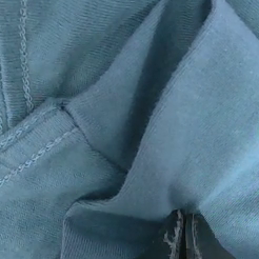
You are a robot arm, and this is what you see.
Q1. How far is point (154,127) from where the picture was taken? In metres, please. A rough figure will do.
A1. 0.13 metres

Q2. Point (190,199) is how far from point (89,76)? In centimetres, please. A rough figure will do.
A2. 5 centimetres

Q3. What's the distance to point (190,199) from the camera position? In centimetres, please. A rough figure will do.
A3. 14 centimetres

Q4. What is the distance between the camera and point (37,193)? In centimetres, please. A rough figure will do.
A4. 13 centimetres

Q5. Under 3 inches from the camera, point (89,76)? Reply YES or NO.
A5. NO

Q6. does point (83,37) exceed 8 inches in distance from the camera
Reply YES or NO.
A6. NO

